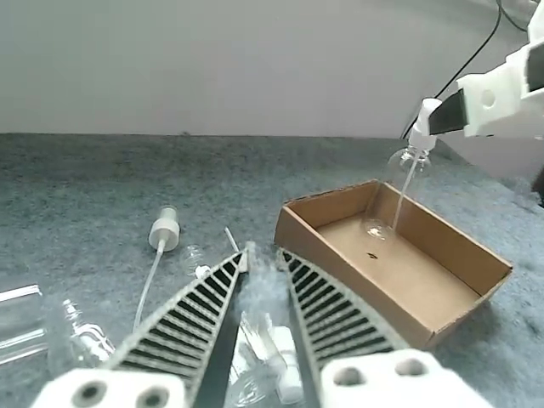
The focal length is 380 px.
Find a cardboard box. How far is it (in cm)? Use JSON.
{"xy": [427, 276], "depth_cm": 37.0}
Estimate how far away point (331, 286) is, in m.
0.108
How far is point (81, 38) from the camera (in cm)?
38.4
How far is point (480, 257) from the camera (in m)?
0.356
